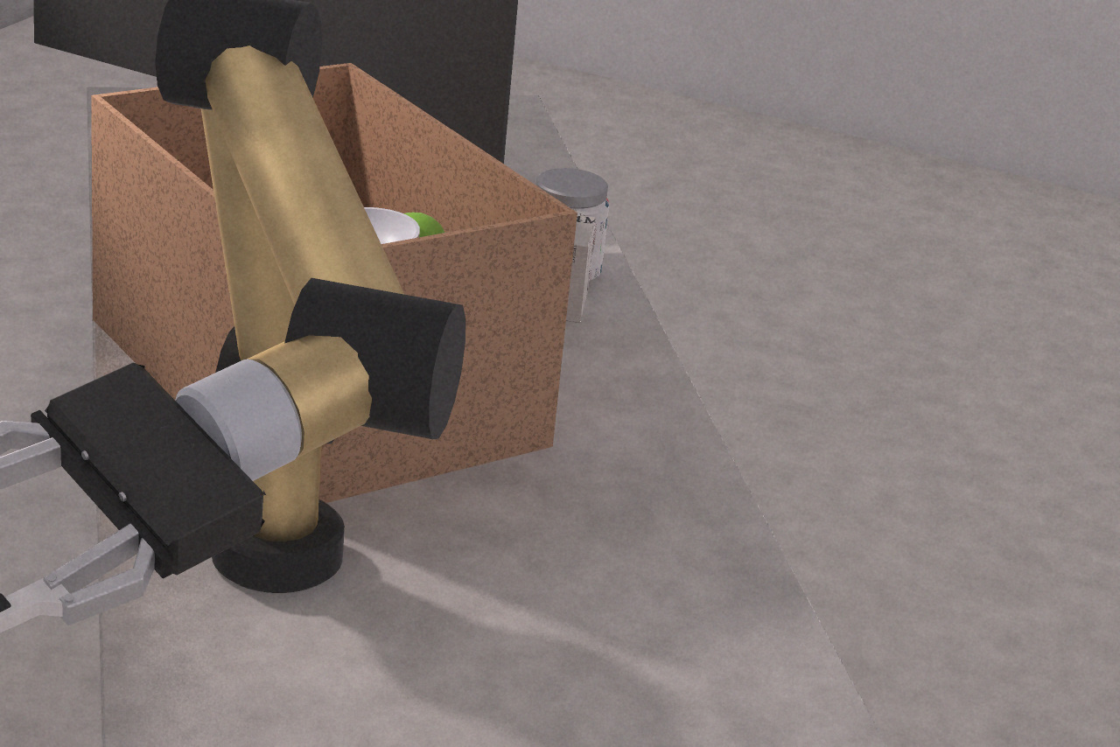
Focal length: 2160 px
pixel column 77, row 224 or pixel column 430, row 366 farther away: pixel column 77, row 224
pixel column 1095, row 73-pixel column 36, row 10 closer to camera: pixel column 36, row 10
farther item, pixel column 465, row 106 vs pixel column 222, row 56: pixel column 465, row 106
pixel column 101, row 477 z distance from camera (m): 1.09
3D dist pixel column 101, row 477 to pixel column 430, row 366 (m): 0.18
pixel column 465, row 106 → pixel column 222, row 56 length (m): 0.86
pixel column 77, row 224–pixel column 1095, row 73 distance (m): 2.28
